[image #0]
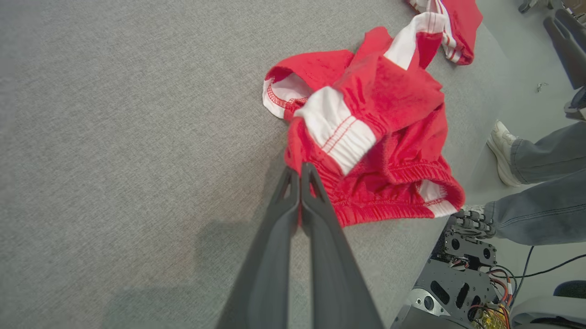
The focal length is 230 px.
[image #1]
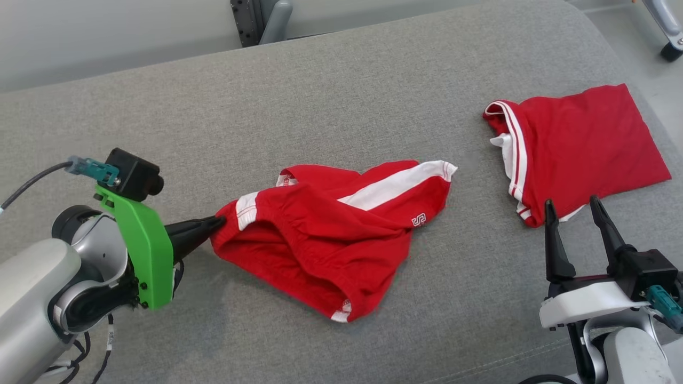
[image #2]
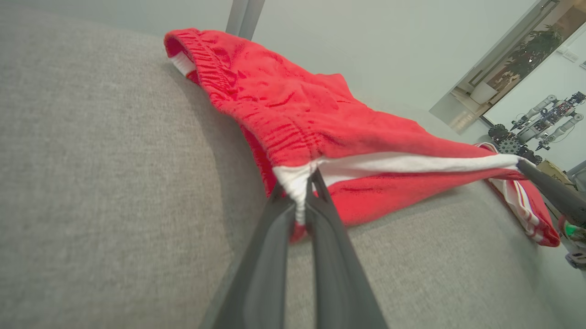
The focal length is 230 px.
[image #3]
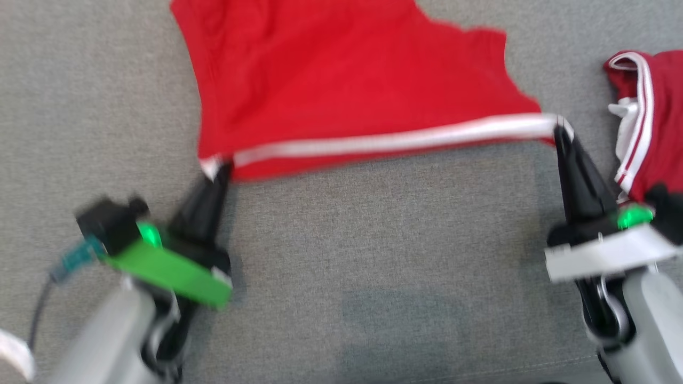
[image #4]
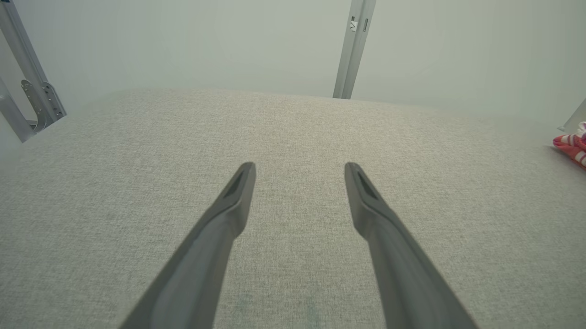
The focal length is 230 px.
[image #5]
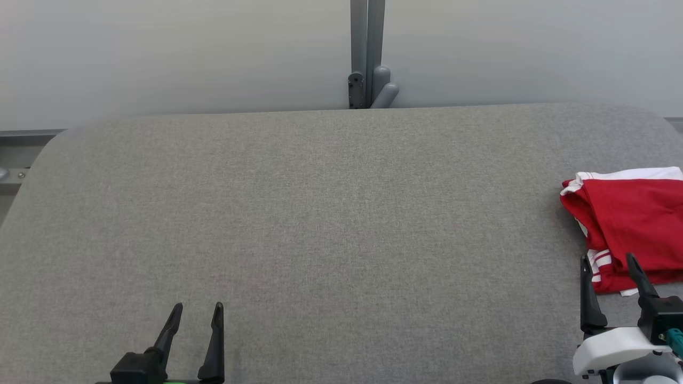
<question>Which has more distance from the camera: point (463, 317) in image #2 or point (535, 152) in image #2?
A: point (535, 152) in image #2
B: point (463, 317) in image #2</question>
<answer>A: point (535, 152) in image #2</answer>
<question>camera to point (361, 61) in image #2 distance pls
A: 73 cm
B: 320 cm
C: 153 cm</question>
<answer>A: 73 cm</answer>
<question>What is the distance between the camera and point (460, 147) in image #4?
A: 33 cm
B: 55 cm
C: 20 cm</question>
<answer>A: 33 cm</answer>
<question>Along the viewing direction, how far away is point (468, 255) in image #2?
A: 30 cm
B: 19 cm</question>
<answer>B: 19 cm</answer>
